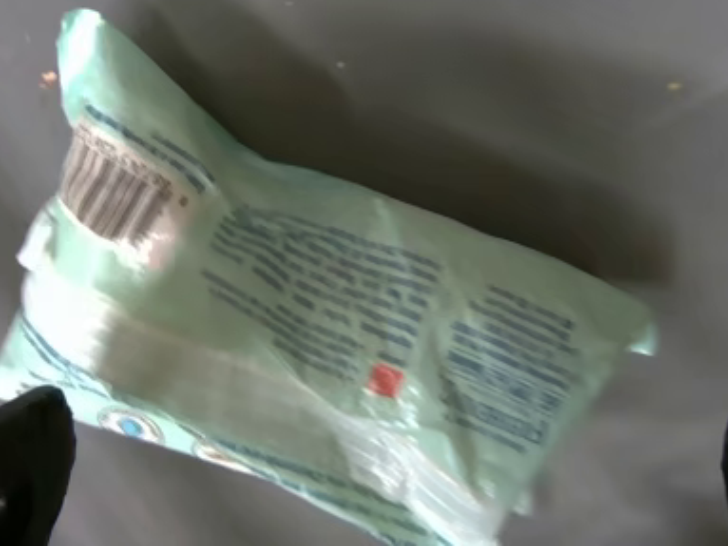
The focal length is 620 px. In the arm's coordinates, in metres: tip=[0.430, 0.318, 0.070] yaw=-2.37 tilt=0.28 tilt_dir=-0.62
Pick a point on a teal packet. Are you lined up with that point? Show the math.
Teal packet: pixel (276, 324)
Spot straight below the gripper: (389, 376)
Offset right in the picture: about -0.021 m
Offset up in the picture: about 0.008 m
Picture right, in the arm's axes = (cos(yaw), sin(yaw)) = (cos(-2.37), sin(-2.37)) = (-0.717, -0.697)
Picture up, in the arm's axes = (-sin(yaw), cos(yaw)) = (0.697, -0.717)
Move = offset right * picture right + offset up * picture up = -0.021 * (-0.717, -0.697) + 0.008 * (0.697, -0.717) = (0.021, 0.009) m
Goal = tip + move = (0.430, 0.318) + (0.021, 0.009) = (0.451, 0.327) m
Length of the move = sqrt(0.021^2 + 0.009^2) = 0.023 m
Lined up (within 0.02 m)? 0.023 >= 0.02, so no
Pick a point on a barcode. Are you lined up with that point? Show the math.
Barcode: pixel (114, 193)
Spot straight below the gripper: (389, 376)
Offset right in the picture: about -0.050 m
Offset up in the picture: about 0.032 m
Picture right, in the arm's axes = (cos(yaw), sin(yaw)) = (cos(-2.37), sin(-2.37)) = (-0.717, -0.697)
Picture up, in the arm's axes = (-sin(yaw), cos(yaw)) = (0.697, -0.717)
Move = offset right * picture right + offset up * picture up = -0.050 * (-0.717, -0.697) + 0.032 * (0.697, -0.717) = (0.058, 0.012) m
Goal = tip + move = (0.430, 0.318) + (0.058, 0.012) = (0.488, 0.330) m
Length of the move = sqrt(0.058^2 + 0.012^2) = 0.059 m
Lined up (within 0.02 m)? 0.059 >= 0.02, so no
